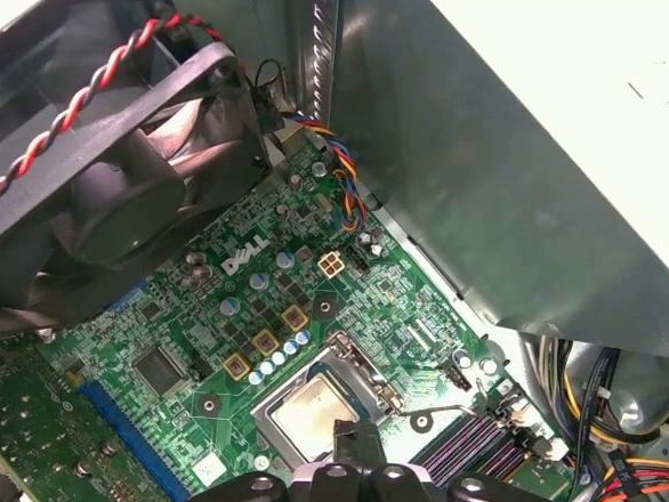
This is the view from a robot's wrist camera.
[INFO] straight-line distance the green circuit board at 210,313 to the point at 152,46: 6.1 inches
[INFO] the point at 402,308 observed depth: 9.0 inches
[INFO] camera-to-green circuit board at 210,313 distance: 8.8 inches
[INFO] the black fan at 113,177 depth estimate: 4.5 inches
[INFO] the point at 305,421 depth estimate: 8.5 inches
